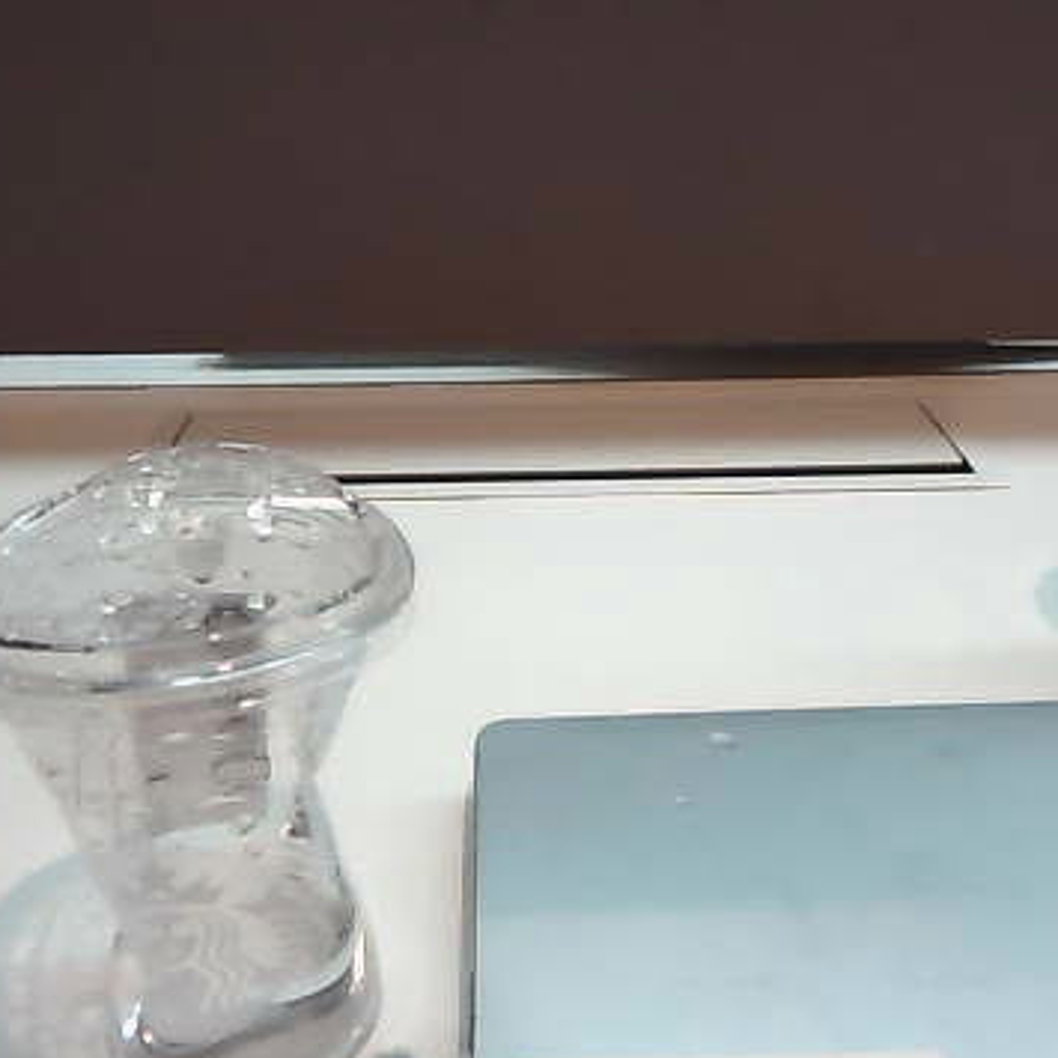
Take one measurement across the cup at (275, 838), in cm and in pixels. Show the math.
True span ≈ 14.3 cm
Endpoints: (111, 470), (365, 1038)
Span in the image = √((365 - 111)² + (1038 - 470)²) = 622 px
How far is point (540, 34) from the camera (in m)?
0.641
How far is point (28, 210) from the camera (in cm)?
67.8
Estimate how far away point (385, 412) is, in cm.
69.4
